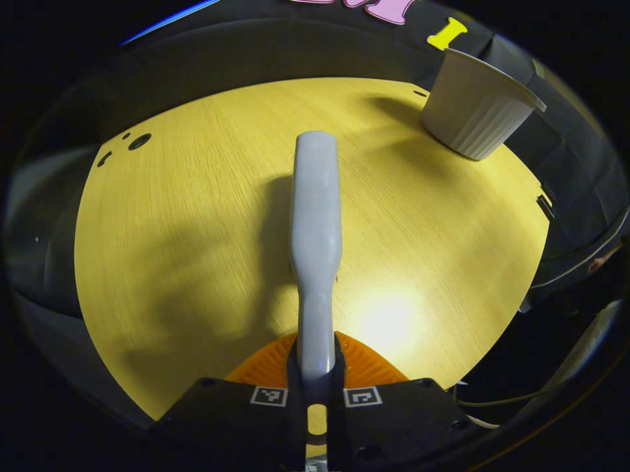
[INFO] the surface at column 379, row 264/the surface at column 321, row 326 farther from lens: The surface at column 379, row 264
[INFO] the surface at column 169, row 172 observed depth: 23 cm
[INFO] est. distance the surface at column 321, row 326 to the surface at column 262, row 124: 33 cm
[INFO] depth to the surface at column 470, row 231: 25 cm
[INFO] the surface at column 327, row 243 z-depth: 13 cm
[INFO] more distant: the surface at column 262, row 124 or the surface at column 308, row 356: The surface at column 262, row 124
